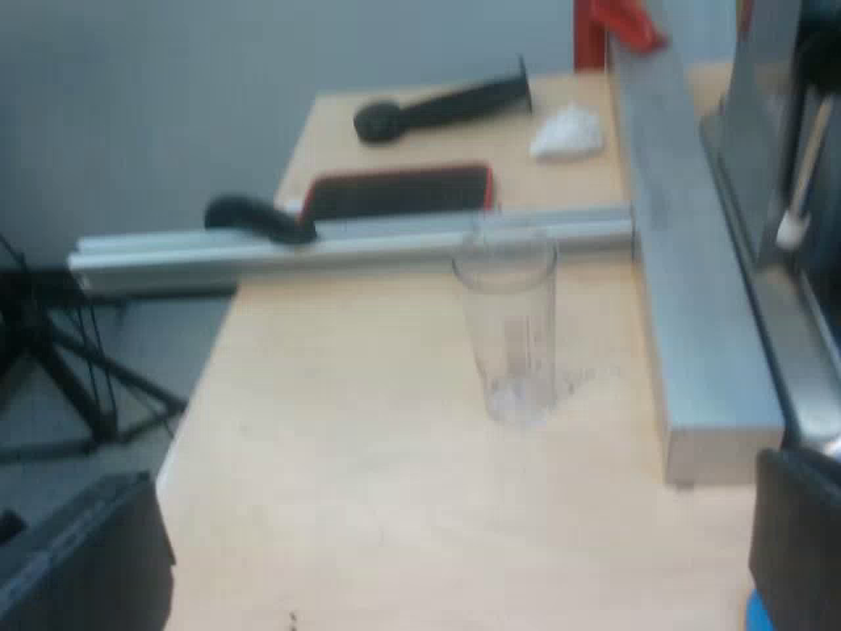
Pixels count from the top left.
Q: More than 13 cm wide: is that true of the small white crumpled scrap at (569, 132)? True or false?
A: False.
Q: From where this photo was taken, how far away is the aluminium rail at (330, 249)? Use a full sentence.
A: Relative to the camera, the aluminium rail at (330, 249) sits at a depth of 0.563 m.
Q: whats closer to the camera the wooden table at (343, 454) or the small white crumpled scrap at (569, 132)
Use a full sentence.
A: For the wooden table at (343, 454) versus the small white crumpled scrap at (569, 132), closer to the camera is the wooden table.
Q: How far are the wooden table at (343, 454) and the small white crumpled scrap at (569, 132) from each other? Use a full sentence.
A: A string stretched from the wooden table at (343, 454) to the small white crumpled scrap at (569, 132) would measure 0.331 m.
